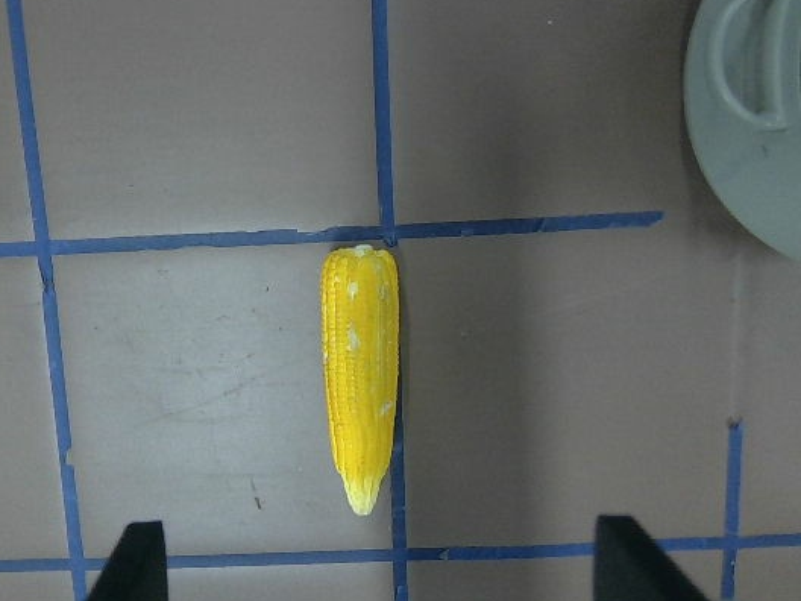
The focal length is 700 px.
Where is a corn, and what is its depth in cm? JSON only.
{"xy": [361, 292], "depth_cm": 43.1}
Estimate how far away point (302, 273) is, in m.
0.483
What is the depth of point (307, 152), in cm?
46.9
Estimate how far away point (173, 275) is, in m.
0.485
